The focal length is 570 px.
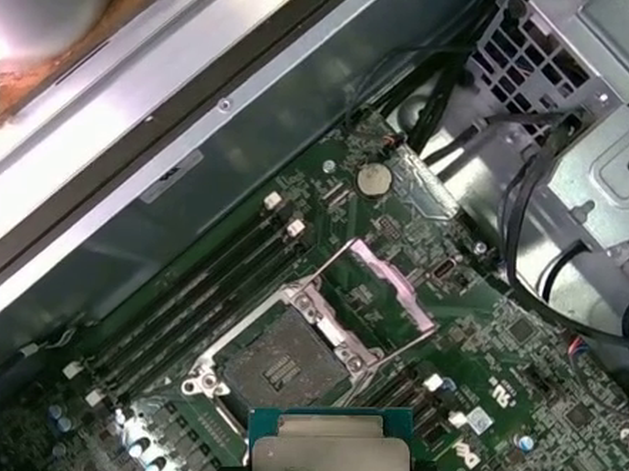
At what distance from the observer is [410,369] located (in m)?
0.31

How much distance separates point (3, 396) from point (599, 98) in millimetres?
344

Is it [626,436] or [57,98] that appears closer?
[626,436]

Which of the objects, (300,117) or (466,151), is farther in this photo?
(466,151)

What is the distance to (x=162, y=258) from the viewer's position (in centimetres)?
31.5

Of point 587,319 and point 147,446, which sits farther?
point 587,319

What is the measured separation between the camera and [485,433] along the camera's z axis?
1.053 ft

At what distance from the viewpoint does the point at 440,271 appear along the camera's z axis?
12.70 inches

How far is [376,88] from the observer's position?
0.34 m

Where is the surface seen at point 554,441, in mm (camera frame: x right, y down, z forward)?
(138, 119, 321)

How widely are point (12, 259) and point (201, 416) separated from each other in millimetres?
172

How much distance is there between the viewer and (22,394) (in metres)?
0.32

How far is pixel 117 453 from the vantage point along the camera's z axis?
0.32 metres

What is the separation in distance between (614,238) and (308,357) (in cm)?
16.7

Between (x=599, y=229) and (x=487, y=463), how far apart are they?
0.15 meters

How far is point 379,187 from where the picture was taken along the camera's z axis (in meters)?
0.33

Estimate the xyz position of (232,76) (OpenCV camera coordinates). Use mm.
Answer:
(-27, -52, 188)
